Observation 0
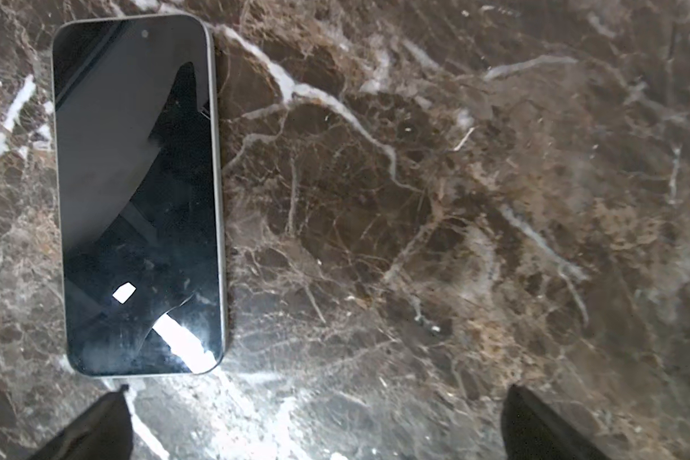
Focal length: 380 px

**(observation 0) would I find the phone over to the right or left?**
Left

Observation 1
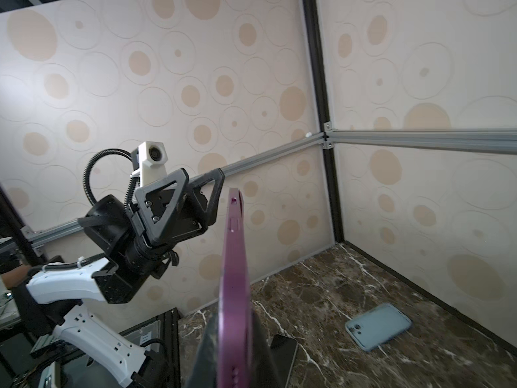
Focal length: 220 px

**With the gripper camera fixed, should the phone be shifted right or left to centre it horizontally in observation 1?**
Left

